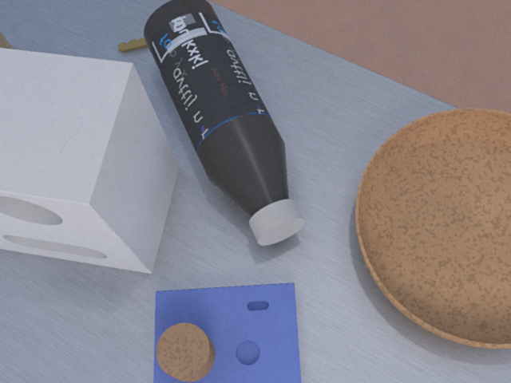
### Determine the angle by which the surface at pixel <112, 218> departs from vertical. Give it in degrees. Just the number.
0

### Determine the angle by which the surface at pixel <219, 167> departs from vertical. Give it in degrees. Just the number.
38

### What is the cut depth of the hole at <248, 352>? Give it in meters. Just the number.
0.003

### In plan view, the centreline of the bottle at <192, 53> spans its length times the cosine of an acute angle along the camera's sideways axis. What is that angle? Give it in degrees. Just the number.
66

